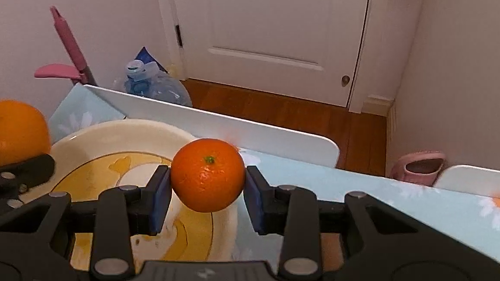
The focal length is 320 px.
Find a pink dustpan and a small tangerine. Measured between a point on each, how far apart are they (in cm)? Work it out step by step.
Pink dustpan: pixel (61, 71), depth ≈ 51.0 cm
Small tangerine: pixel (208, 175), depth ≈ 12.6 cm
Gap across the image ≈ 25.7 cm
Depth gap = 51.0 - 12.6 = 38.4 cm
Straight-line distance = sqrt(gap across the image^2 + depth gap^2) = sqrt(25.7^2 + 38.4^2) = 46.2 cm
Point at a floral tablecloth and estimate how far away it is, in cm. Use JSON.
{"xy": [438, 212], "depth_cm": 21.9}
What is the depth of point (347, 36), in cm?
108.8
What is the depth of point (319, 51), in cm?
118.6
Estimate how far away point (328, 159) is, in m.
0.268
